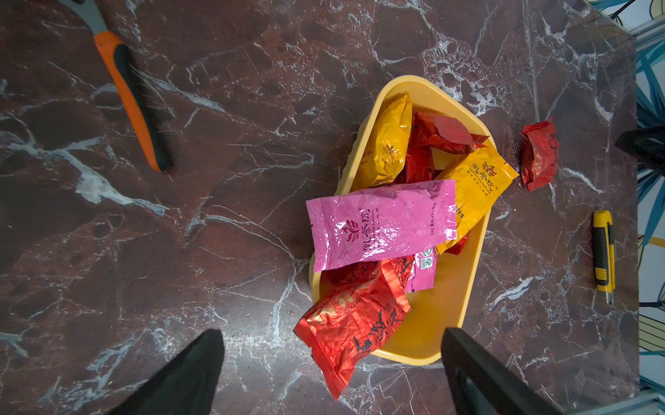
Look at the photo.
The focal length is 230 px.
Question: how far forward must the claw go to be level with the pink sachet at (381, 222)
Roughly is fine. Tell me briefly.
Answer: 0.09m from the fingertips.

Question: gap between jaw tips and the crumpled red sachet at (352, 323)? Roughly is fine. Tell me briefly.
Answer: That's about 0.08m.

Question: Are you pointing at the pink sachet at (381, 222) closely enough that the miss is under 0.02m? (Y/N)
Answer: N

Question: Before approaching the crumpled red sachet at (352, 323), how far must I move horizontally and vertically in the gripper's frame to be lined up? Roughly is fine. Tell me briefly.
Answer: Go 0.01m right and 0.06m down.

